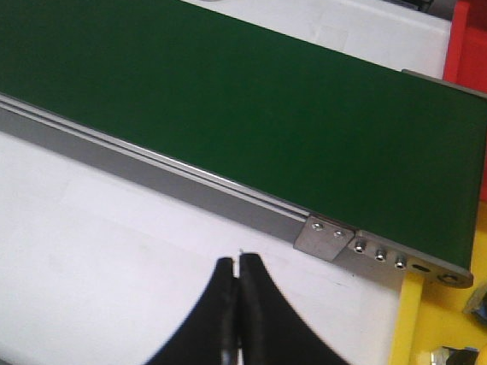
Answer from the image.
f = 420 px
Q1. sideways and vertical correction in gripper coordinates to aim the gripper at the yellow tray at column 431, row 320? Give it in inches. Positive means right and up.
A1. [+6, -6]

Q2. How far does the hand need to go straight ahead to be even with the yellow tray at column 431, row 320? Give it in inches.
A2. 7

